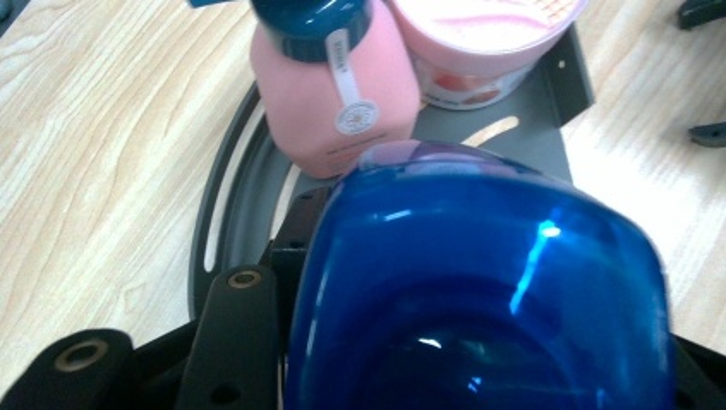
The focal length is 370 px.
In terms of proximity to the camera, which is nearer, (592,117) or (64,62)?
(592,117)

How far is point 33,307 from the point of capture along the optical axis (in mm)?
235

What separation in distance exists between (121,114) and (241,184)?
0.101 metres

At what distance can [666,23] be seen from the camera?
23.5cm

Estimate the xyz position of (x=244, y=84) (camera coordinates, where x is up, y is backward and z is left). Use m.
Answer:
(0.079, -0.246, 0.078)

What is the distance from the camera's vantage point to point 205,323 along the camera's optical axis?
6.4 cm

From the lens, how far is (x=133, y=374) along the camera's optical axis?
0.201 ft

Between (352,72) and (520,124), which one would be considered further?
(520,124)

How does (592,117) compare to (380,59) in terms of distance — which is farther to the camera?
(592,117)

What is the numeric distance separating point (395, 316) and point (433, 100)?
0.183m

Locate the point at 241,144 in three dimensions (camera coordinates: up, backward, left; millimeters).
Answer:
(37, -228, 74)

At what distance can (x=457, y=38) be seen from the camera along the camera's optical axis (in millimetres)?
165

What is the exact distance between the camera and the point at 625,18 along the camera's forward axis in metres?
0.236

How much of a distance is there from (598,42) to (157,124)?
11.46 inches

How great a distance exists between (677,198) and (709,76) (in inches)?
3.17

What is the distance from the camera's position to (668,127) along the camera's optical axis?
0.226 meters

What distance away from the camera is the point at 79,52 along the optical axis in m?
0.257

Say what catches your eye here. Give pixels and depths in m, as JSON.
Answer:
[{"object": "plate", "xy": [532, 112], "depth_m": 0.230}, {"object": "pink bottle", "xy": [330, 103], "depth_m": 0.139}]
